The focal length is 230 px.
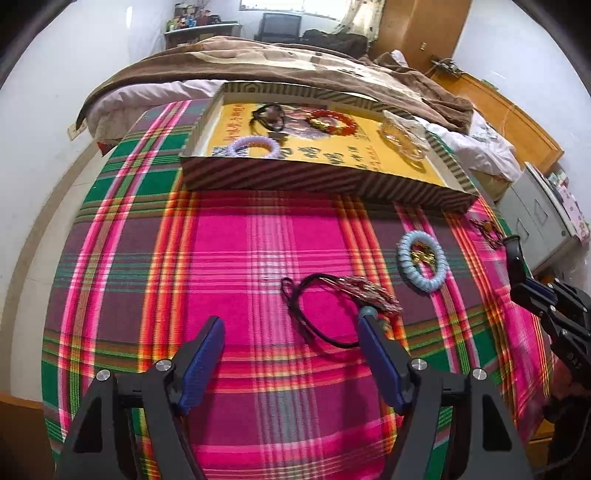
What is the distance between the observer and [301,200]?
188 mm

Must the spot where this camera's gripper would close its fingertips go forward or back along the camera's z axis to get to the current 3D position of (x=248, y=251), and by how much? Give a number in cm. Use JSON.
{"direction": "forward", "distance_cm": 2.3}

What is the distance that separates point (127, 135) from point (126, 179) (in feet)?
0.390

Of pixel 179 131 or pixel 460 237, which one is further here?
pixel 179 131

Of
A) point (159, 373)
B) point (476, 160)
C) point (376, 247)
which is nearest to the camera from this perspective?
point (159, 373)

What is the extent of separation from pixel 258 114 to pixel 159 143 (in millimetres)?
128

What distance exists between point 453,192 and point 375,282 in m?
0.150

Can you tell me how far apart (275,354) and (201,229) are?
0.102 meters

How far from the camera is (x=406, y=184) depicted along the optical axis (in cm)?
18.4

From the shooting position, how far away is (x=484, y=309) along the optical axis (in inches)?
6.28

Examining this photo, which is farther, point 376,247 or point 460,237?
point 460,237

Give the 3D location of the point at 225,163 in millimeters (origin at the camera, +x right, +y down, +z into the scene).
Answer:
(-50, -72, 155)

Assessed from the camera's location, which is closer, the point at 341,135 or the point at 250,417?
the point at 250,417

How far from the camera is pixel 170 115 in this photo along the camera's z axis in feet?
0.829

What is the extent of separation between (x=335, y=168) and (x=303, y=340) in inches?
5.07

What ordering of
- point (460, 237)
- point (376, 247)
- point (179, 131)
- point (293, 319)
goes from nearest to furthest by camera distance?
point (293, 319) → point (376, 247) → point (460, 237) → point (179, 131)

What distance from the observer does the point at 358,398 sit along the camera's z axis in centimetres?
11.2

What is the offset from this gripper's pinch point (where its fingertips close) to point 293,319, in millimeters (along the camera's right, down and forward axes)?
(1, 2, 3)

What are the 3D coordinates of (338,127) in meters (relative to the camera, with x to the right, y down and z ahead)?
(0.058, -0.168, 0.254)

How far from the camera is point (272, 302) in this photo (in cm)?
13.7

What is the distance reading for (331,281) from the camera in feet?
0.487

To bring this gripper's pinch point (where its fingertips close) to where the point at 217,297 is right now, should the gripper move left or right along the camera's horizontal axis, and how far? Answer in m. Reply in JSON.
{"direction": "left", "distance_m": 0.046}

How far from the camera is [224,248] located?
152mm

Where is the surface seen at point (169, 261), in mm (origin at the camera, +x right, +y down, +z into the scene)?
(-84, 2, 139)

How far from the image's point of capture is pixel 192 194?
0.568 ft

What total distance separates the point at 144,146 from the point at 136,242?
0.500 feet

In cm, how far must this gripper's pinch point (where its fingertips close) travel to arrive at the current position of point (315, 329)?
1.6
